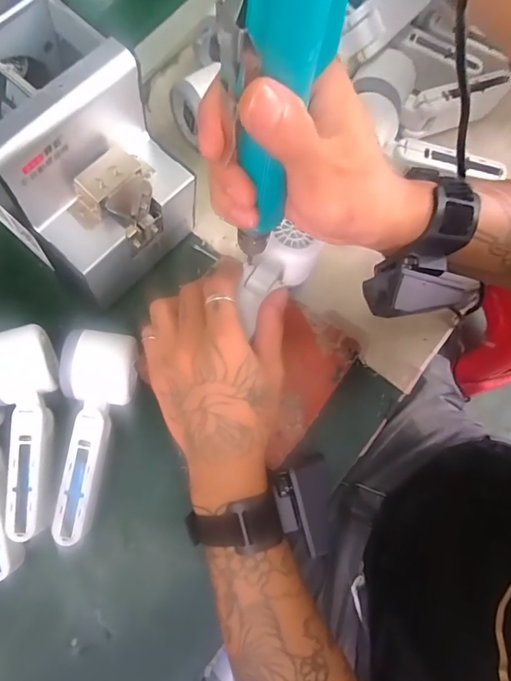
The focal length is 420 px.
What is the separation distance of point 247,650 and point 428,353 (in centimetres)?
29.5

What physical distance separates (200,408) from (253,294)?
0.353 ft

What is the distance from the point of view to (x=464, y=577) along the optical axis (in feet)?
1.29

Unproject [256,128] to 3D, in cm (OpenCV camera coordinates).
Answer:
(-0.2, -9.0, 19.6)

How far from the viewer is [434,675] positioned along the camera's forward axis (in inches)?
12.82

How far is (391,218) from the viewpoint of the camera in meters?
0.27

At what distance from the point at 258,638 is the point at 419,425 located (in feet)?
1.16

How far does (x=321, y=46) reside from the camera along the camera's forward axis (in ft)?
0.64

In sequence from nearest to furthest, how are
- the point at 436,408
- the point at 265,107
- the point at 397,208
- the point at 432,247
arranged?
1. the point at 265,107
2. the point at 397,208
3. the point at 432,247
4. the point at 436,408

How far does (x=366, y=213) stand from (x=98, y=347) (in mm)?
218

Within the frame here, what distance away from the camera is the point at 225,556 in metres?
0.27

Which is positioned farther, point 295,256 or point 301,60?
point 295,256

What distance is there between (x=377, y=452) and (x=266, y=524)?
28.3 cm

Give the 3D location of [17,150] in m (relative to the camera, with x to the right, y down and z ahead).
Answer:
(-0.152, -0.117, 0.265)

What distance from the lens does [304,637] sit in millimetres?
260

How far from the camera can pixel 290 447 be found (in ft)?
1.07

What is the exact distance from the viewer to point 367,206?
25.9 centimetres

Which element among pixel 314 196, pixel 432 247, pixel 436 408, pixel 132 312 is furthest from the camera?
pixel 436 408

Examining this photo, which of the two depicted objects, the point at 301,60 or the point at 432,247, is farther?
the point at 432,247

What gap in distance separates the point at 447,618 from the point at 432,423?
0.742ft

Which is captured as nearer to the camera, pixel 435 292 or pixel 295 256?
pixel 435 292

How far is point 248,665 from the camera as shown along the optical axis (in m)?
0.25

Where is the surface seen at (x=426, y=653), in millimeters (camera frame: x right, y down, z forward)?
(140, 263, 341)
